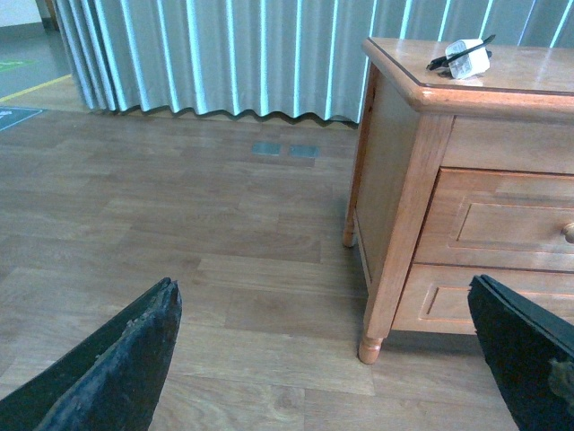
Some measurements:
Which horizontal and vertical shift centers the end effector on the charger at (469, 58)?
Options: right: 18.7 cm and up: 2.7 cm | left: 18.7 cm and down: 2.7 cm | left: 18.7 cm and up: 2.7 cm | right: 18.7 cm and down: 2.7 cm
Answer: right: 18.7 cm and up: 2.7 cm
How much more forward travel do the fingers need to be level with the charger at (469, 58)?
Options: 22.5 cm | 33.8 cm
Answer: 33.8 cm
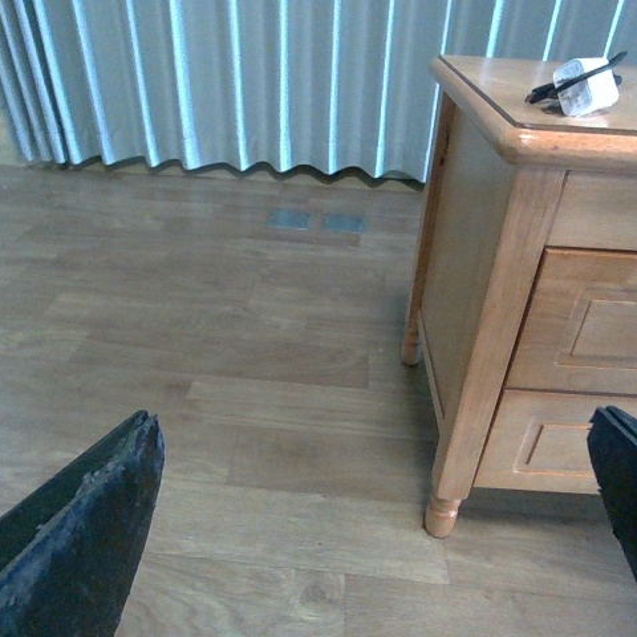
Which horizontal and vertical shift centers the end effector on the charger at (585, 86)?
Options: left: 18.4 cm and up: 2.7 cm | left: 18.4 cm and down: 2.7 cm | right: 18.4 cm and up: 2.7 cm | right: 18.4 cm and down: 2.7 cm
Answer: right: 18.4 cm and up: 2.7 cm
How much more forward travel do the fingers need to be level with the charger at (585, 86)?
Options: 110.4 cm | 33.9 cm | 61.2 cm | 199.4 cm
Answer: 33.9 cm
